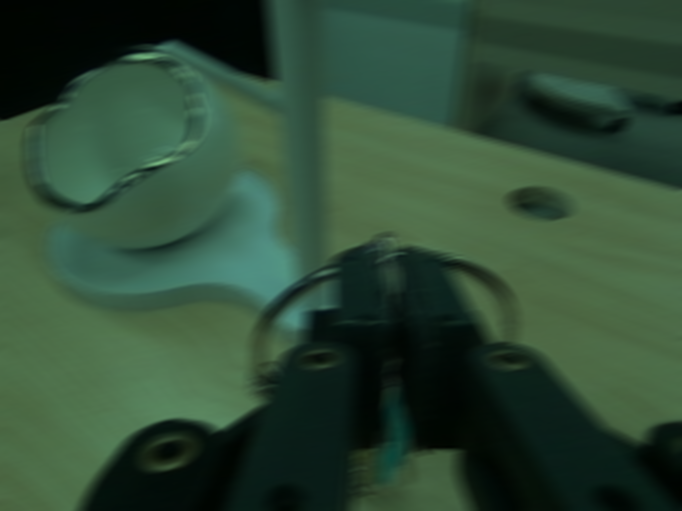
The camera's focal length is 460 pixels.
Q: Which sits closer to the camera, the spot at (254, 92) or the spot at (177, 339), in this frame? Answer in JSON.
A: {"estimate": "spot at (254, 92)"}
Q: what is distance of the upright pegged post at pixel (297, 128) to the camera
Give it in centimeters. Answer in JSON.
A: {"estimate_cm": 19.9}
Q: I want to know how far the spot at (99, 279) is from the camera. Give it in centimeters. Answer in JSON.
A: {"estimate_cm": 30.1}
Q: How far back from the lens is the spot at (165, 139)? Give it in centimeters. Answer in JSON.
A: {"estimate_cm": 35.2}
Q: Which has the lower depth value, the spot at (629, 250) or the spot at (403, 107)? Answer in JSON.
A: {"estimate": "spot at (629, 250)"}
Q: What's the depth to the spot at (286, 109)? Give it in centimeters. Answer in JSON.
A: {"estimate_cm": 19.5}
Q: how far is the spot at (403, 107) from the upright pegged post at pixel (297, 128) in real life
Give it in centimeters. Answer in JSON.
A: {"estimate_cm": 156.3}
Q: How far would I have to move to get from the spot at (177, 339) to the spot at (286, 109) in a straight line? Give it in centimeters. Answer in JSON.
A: {"estimate_cm": 15.8}
